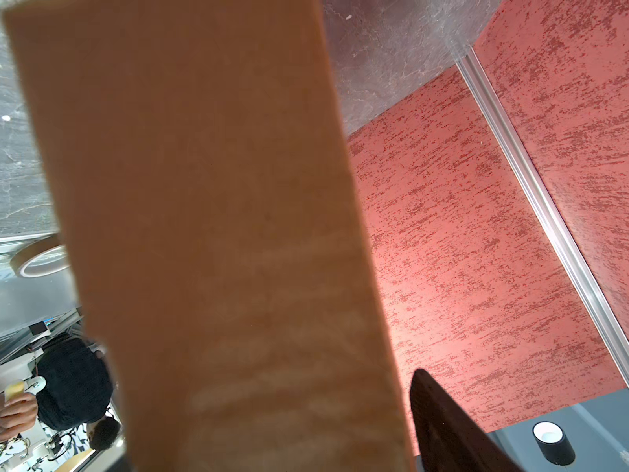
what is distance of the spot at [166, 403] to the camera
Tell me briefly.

Depth: 0.061 metres.

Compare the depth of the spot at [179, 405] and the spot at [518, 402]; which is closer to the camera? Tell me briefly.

The closer one is the spot at [179, 405].

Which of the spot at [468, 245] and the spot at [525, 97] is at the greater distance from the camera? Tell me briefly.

I think the spot at [468, 245].

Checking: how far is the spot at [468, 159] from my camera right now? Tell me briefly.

About 0.736 metres.

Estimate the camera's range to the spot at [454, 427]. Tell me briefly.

Estimated at 0.069 metres.

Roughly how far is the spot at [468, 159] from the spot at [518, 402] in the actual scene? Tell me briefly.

The distance is about 0.693 metres.

